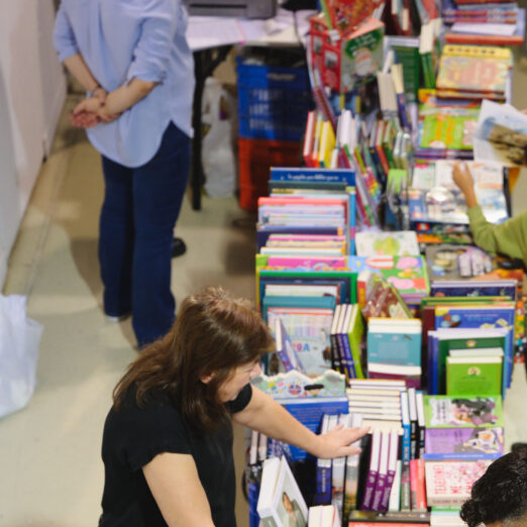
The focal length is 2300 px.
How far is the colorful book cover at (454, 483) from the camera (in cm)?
709.0
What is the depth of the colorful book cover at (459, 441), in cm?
745.3
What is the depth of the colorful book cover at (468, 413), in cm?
772.3
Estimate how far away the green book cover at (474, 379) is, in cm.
791.0
